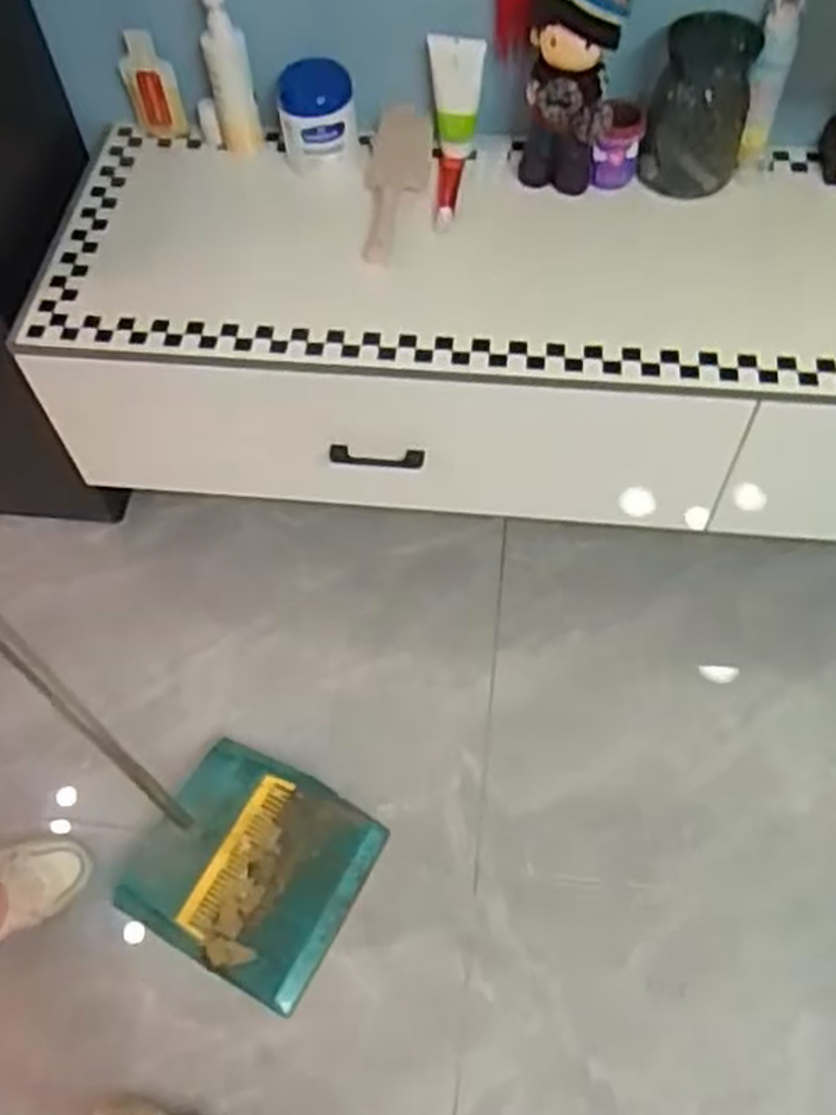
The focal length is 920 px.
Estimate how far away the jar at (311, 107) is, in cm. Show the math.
Edges: (316, 57), (316, 169)
True span ≈ 13.6 cm
Span in the image = 169 - 57 = 112 px
Depth = focal length * true span / span in the image = 920 * 13.6 / 112 = 111.7 cm
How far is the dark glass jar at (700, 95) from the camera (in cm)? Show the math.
Edges: (718, 11), (679, 200)
True span ≈ 22.7 cm
Span in the image = sqrt((718 - 679)^2 + (200 - 11)^2) = 193 px
Depth = focal length * true span / span in the image = 920 * 22.7 / 193 = 108.2 cm
